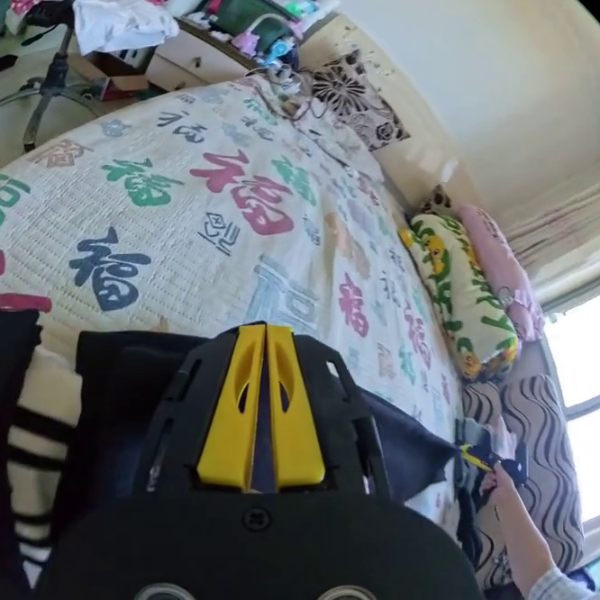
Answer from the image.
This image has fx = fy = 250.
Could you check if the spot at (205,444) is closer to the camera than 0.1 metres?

yep

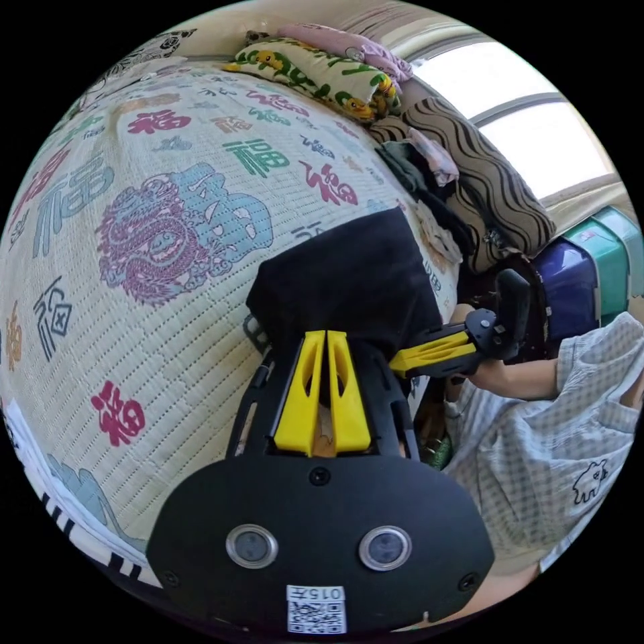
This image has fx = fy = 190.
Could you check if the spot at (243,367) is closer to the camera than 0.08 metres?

nope

